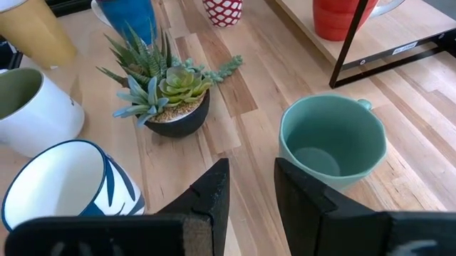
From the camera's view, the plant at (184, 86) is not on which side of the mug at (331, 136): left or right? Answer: right
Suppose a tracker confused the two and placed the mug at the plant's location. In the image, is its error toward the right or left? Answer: left
